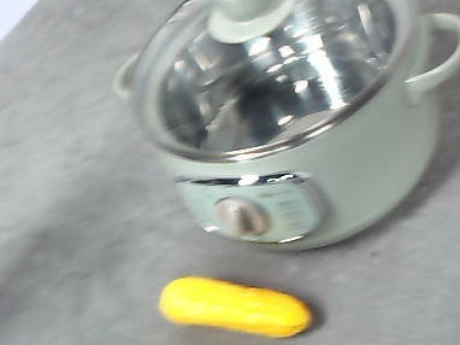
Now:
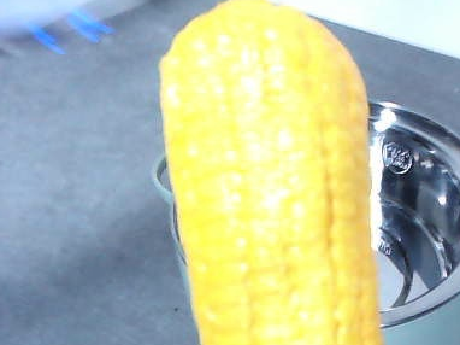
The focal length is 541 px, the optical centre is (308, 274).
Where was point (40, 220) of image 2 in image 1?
[60, 174]
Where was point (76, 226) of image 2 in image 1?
[90, 170]
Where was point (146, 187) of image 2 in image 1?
[139, 121]
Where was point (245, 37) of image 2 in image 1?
out of view
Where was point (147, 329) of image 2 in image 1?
[164, 231]
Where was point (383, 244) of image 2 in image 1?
[344, 92]
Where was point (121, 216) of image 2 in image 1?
[123, 151]
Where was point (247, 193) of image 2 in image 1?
out of view
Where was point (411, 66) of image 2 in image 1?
out of view
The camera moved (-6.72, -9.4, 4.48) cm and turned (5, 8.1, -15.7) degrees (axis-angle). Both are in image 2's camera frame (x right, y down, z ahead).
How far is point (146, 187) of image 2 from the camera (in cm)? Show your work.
Match in image 1: (139, 121)
Lens distortion: small
Corrected for the turn = (139, 121) rotated by (-5, -8.1, 15.7) degrees = (101, 113)
Disparity in y = 113 - 187 = -74 px
Pixels from centre = 113 - 274 = -161 px
Depth = (focal length * move down - pixels from centre * move ahead) / disparity = (541 * (-9.4) - (-161) * 4.48) / (-74) = (-5085.4 - (-721.28)) / (-74) = -4364.12 / (-74) = 59.0 cm
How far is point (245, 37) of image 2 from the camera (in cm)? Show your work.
Match in image 1: out of view, so can't triangulate
Estimated depth: about 9.3 cm
